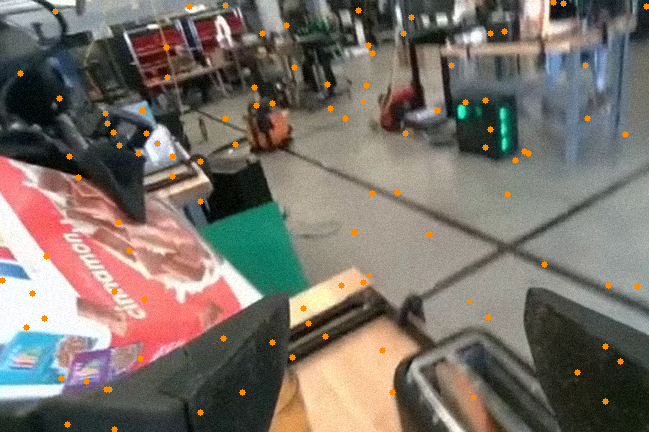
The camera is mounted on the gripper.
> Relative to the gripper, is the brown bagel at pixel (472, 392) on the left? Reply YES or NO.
NO
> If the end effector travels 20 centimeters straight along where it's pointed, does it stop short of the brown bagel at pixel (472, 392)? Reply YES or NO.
YES
